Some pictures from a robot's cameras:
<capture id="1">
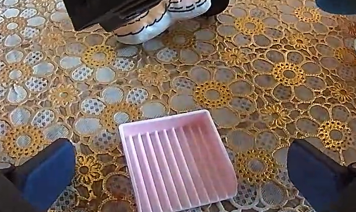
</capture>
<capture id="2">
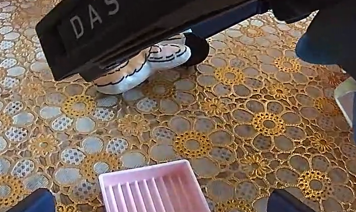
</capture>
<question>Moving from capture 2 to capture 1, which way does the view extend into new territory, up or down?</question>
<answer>Down</answer>
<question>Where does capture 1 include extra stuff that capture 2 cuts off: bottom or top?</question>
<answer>Bottom</answer>
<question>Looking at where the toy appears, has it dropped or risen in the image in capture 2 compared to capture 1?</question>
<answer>Dropped</answer>
